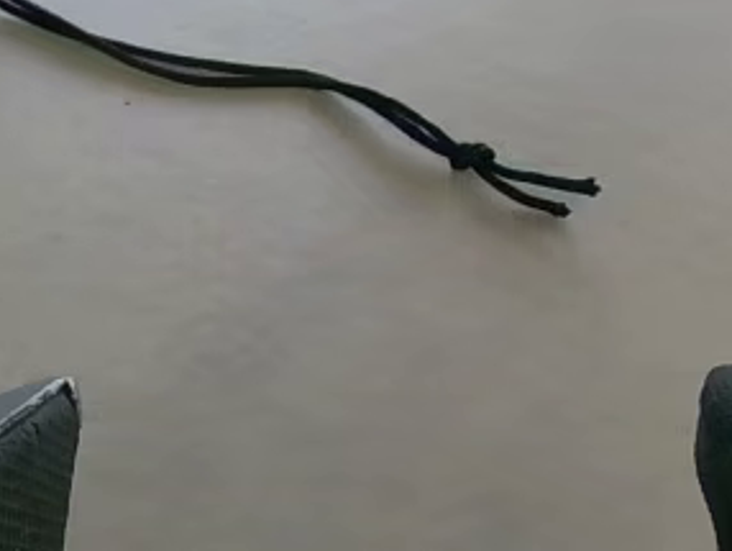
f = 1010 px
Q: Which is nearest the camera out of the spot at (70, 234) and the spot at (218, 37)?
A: The spot at (70, 234)
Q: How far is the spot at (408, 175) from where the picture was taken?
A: 21.7 cm
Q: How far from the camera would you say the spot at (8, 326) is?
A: 17.3 cm
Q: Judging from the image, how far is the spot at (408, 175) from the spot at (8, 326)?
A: 8.8 cm
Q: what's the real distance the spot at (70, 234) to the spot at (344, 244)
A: 5.3 cm
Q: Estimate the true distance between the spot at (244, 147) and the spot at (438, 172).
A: 4.1 cm
